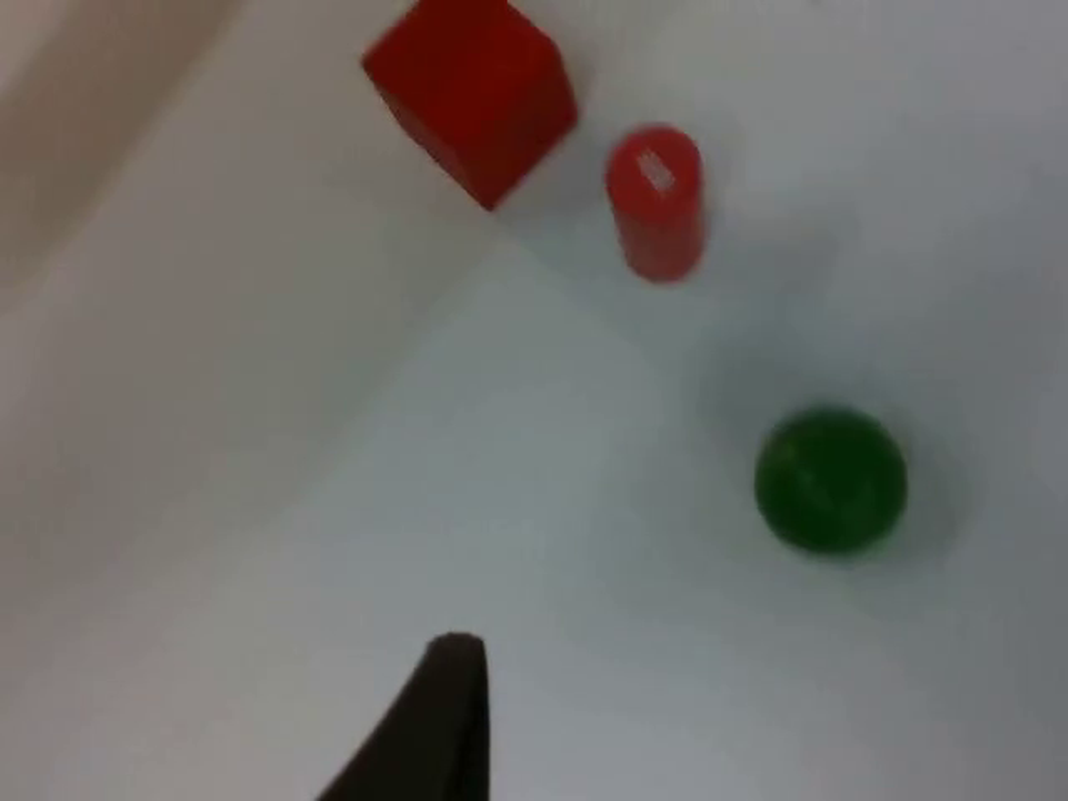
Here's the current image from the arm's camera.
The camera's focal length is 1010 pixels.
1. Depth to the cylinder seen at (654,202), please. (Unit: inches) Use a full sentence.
From where the picture was taken, the cylinder seen at (654,202) is about 11.7 in away.
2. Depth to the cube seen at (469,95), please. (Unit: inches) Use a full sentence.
From where the picture was taken, the cube seen at (469,95) is about 12.7 in away.
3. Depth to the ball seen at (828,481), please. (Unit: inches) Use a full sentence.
From where the picture was taken, the ball seen at (828,481) is about 11.8 in away.
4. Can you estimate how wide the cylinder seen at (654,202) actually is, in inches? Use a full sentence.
In reality, the cylinder seen at (654,202) is 1.0 in wide.
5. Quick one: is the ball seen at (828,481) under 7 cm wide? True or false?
True
